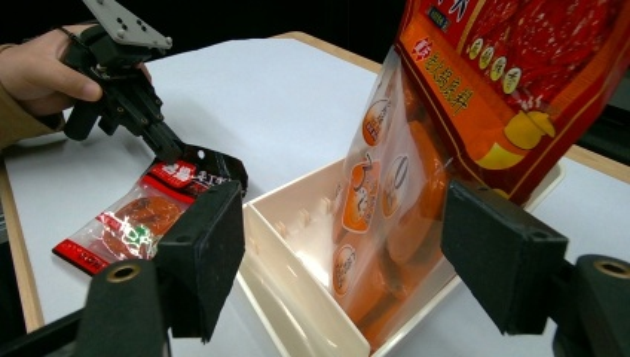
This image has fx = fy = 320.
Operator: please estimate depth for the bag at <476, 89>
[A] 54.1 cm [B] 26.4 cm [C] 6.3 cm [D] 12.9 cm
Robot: D
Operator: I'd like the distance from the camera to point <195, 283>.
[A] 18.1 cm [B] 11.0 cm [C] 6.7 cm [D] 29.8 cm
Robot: C
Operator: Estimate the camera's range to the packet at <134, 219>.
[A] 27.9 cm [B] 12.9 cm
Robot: A
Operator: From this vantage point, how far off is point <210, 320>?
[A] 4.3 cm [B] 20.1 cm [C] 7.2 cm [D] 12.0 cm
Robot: C
